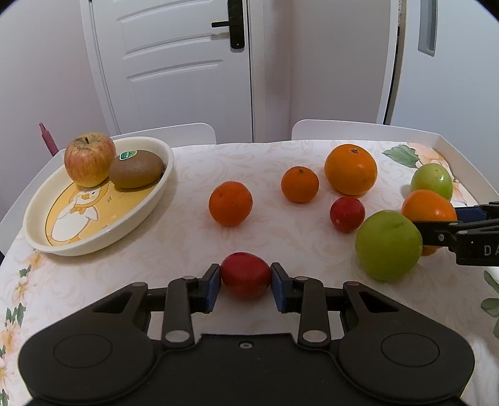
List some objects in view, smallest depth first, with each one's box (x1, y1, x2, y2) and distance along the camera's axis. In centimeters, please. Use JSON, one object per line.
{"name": "green apple", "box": [355, 210, 423, 281], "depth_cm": 13.6}
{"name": "green apple", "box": [410, 163, 453, 200], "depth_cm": 18.1}
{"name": "red and yellow apple", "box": [64, 132, 116, 187], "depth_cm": 21.4}
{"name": "white yellow plate", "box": [23, 136, 174, 256], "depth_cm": 21.4}
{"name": "brown kiwi", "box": [109, 150, 164, 189], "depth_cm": 22.2}

